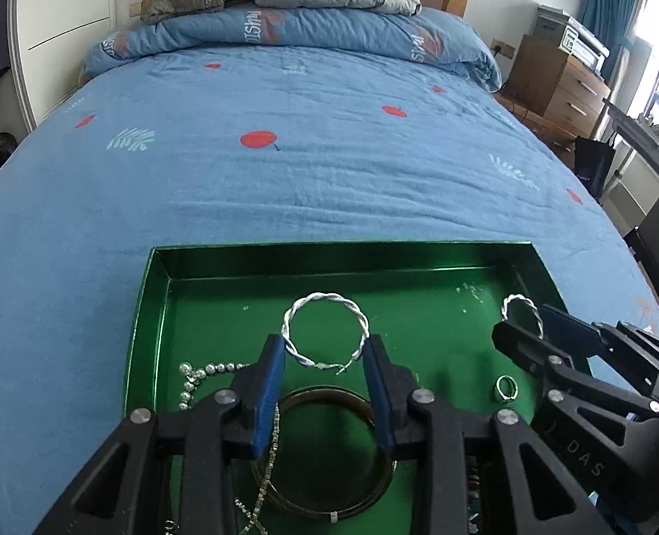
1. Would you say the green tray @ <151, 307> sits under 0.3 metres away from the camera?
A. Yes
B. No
A
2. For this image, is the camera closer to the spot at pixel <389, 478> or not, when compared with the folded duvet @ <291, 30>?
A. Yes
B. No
A
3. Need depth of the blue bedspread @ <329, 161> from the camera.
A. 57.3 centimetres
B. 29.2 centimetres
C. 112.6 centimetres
B
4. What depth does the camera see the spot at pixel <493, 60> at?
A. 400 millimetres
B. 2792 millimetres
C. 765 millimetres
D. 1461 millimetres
C
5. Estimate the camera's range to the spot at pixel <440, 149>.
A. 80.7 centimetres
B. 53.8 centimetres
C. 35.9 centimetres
C
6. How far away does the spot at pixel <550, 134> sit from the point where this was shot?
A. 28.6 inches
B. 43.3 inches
B
